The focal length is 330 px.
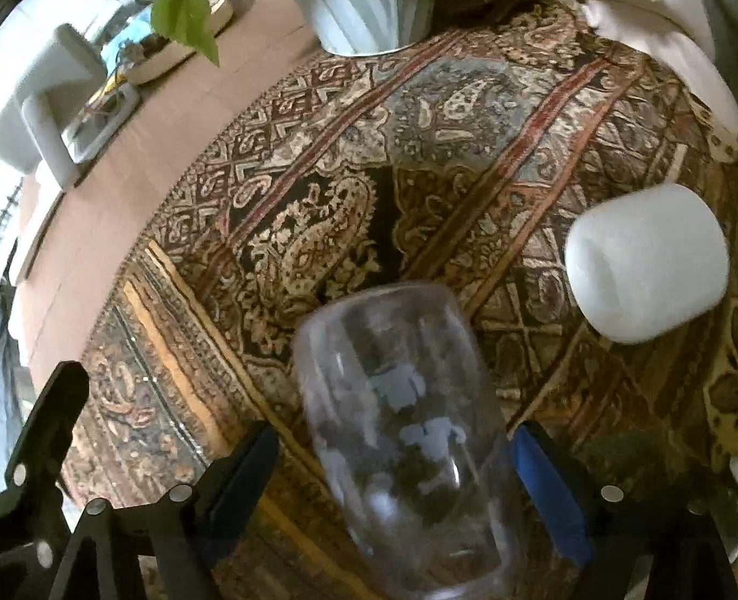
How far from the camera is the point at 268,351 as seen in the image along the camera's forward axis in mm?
163

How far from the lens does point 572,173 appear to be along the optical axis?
0.156 meters

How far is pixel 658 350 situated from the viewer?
126 mm

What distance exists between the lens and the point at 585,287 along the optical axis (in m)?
0.110

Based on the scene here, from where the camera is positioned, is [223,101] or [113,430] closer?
[113,430]

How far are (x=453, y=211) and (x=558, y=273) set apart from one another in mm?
61

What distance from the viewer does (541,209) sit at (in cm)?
15.5

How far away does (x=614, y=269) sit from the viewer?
0.327ft

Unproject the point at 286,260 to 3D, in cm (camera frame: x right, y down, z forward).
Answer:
(-4.4, -2.1, 17.3)

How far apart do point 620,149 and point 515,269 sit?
0.412ft

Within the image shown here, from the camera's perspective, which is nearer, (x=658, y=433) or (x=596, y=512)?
(x=596, y=512)

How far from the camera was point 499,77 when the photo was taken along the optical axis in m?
0.183

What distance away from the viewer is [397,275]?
0.158 m

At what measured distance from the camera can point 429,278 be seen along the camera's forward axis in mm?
156

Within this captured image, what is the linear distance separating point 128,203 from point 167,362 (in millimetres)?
154

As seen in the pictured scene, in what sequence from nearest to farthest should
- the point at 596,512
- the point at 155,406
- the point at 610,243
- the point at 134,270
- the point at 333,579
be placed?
the point at 596,512
the point at 610,243
the point at 333,579
the point at 155,406
the point at 134,270

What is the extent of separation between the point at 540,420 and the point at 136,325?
246 mm

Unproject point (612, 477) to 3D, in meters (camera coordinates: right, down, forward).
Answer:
(0.121, 0.086, 0.116)

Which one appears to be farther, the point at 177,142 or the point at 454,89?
the point at 177,142

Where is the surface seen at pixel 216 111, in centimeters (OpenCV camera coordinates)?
(-13.1, -16.1, 22.9)

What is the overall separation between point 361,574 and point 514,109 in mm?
285

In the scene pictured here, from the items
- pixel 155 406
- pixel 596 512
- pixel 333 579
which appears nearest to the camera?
pixel 596 512

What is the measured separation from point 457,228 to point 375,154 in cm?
6.5
